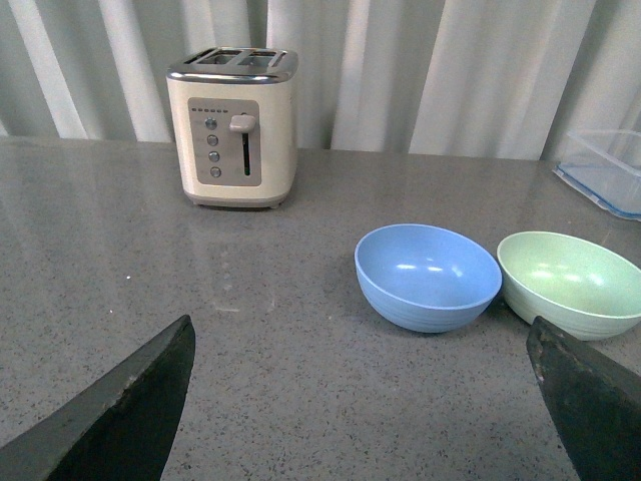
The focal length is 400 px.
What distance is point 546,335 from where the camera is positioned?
0.308ft

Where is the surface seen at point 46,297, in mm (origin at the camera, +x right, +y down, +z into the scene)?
(-268, 50, 387)

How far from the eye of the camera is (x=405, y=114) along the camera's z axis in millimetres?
759

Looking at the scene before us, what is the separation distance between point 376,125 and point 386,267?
418 millimetres

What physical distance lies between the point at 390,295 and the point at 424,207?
29.8 cm

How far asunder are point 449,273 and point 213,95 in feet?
1.056

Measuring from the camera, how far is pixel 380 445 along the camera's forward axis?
26.9cm

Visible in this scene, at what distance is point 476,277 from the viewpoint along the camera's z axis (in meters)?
0.383

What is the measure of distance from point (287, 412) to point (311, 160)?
1.744 feet

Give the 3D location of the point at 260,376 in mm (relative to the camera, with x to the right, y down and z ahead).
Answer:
(-47, 102, 315)

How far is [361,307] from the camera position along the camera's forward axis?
0.390 meters

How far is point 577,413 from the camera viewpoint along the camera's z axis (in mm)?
84

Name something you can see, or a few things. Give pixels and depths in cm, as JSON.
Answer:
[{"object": "blue bowl", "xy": [428, 276], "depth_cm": 41.4}, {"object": "green bowl", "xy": [570, 283], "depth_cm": 41.2}]

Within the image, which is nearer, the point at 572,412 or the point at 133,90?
the point at 572,412

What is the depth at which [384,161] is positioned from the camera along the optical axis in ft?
2.479

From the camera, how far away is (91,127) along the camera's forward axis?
0.766 m

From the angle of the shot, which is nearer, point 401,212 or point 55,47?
point 401,212

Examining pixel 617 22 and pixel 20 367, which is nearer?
pixel 20 367
